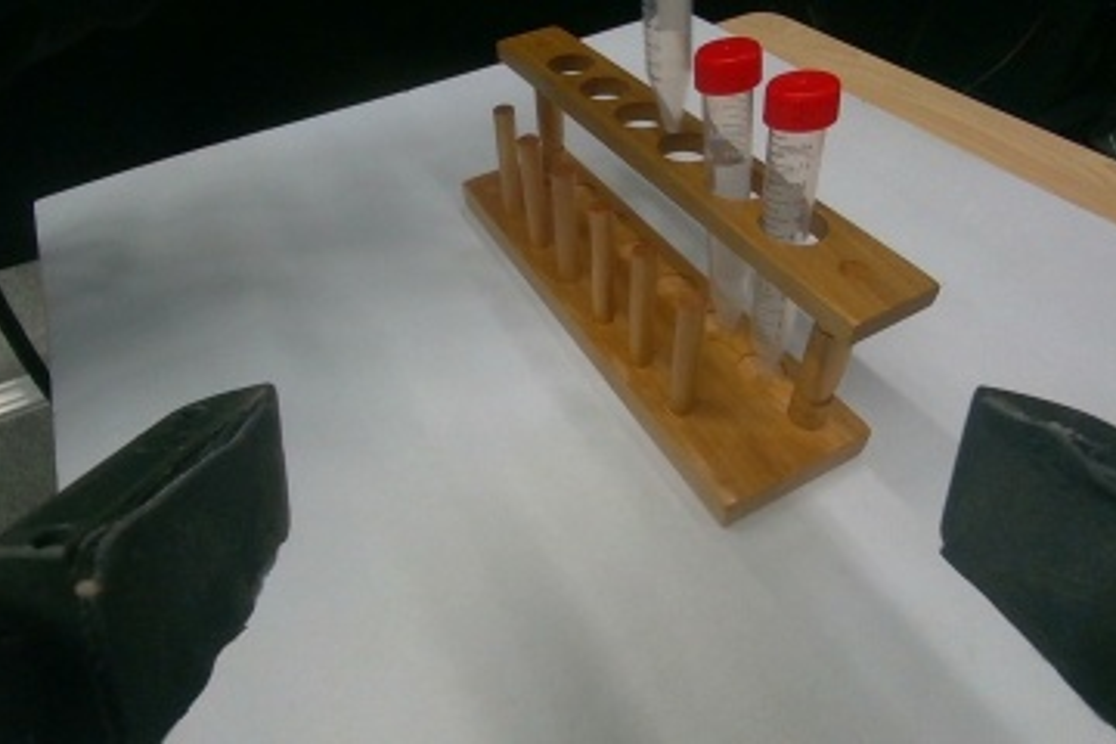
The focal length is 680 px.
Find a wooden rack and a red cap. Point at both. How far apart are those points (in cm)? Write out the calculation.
Wooden rack: at (751, 426), depth ≈ 25.6 cm
Red cap: at (804, 94), depth ≈ 18.9 cm
Difference in the image plane ≈ 9.9 cm
Depth difference = 25.6 - 18.9 = 6.7 cm
Distance = √(difference in the image plane² + depth difference²) = √(9.9² + 6.7²) = 12.0 cm
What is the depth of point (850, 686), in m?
0.206
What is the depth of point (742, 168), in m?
0.233
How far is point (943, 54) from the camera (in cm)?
130.9
